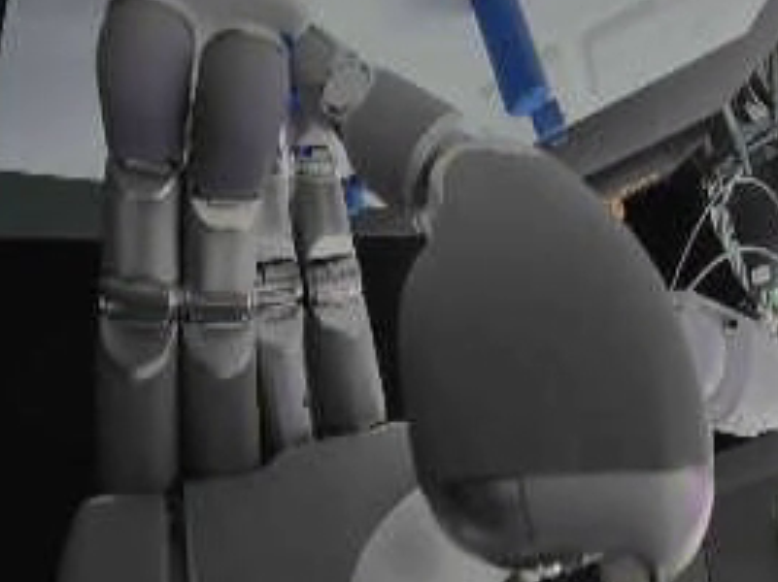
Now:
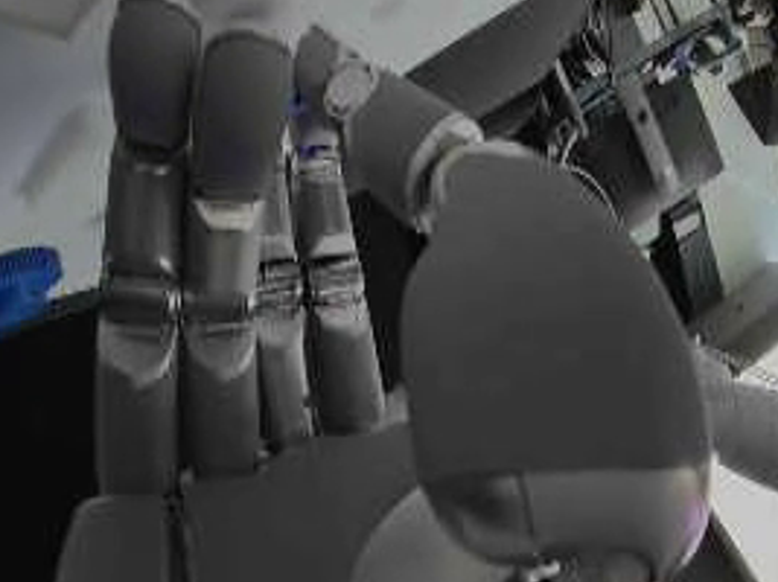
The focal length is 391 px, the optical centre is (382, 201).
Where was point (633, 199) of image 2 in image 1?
out of view
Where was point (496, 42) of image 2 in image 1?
[715, 67]
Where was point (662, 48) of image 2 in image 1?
out of view
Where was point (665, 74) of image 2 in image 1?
out of view
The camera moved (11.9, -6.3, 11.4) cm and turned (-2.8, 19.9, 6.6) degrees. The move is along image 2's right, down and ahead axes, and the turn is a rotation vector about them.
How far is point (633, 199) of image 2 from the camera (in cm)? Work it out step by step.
Match in image 1: out of view, so can't triangulate
Depth by eye ≈ 108.3 cm
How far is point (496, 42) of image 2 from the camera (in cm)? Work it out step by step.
Match in image 1: (715, 67)
Lens distortion: too large to triangulate
Depth by eye ≈ 29.8 cm
